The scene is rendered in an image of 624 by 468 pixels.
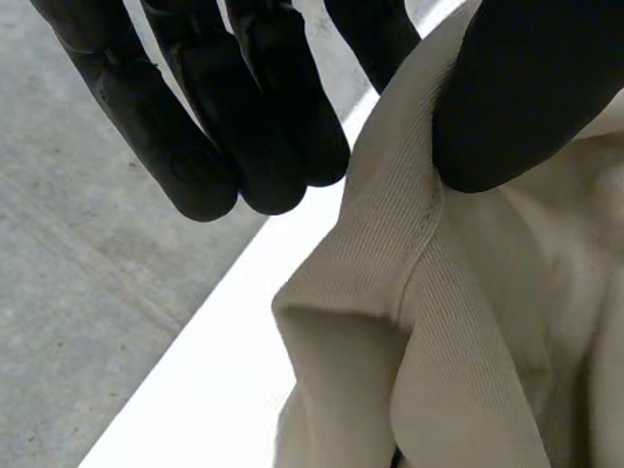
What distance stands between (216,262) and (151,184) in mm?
111

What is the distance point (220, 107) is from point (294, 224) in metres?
0.462

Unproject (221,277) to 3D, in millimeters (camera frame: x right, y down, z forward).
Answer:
(-101, 49, 613)

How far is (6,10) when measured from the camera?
50.2 cm

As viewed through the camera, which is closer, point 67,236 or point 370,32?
point 370,32

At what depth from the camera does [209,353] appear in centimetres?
50.4

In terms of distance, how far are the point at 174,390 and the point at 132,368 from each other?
0.082 meters

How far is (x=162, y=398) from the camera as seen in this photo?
0.505 meters

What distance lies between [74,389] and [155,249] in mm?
155

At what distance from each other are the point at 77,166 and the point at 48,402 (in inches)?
8.91

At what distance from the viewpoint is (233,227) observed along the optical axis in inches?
24.47

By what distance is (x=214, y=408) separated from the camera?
16.82 inches

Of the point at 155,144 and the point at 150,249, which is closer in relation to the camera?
the point at 155,144

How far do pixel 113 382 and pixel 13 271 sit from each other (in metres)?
0.145

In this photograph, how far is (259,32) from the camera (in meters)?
0.130

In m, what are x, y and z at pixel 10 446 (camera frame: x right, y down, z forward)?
(-0.274, 0.193, 0.501)

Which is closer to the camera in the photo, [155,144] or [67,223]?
[155,144]

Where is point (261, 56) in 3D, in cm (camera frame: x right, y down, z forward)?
(-1.2, -4.3, 13.1)

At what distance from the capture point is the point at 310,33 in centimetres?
68.6

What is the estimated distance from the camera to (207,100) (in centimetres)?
12.1

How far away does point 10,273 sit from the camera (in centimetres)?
50.1
